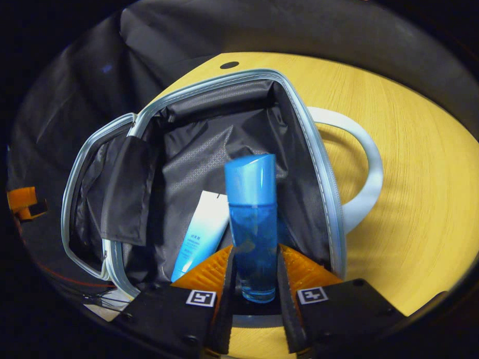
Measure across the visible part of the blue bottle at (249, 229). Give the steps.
Actual span: about 3.2 cm
Opposite edges: (231, 230), (277, 228)
Span in the image = sqrt((277 - 231)^2 + (230 - 228)^2) = 46 px
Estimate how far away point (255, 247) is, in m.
0.109
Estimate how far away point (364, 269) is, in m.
0.151
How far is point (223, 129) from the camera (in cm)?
24.2
